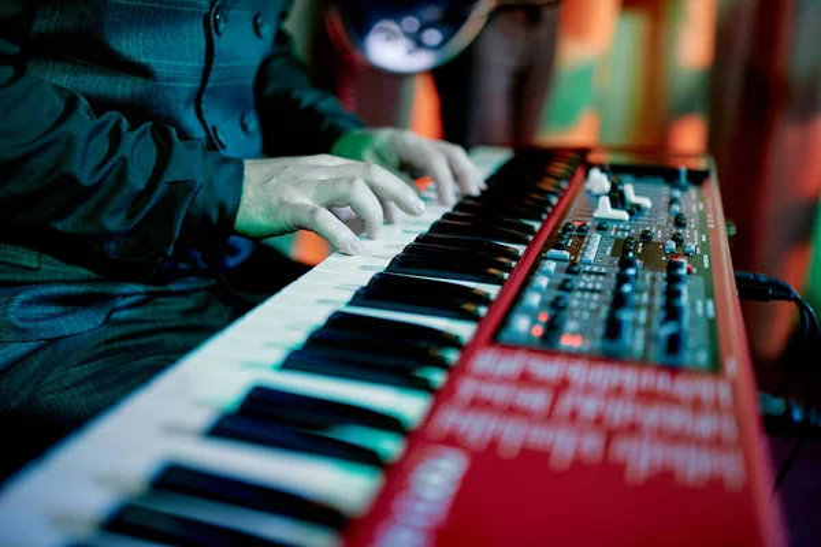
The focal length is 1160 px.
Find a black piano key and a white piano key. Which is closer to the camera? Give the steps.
Black piano key: at (246, 495), depth ≈ 51.7 cm
White piano key: at (307, 383), depth ≈ 59.6 cm
Depths: 51.7 < 59.6
Closer: black piano key
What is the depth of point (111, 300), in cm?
87.4
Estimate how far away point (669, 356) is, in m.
0.604
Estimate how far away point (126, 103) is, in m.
0.860
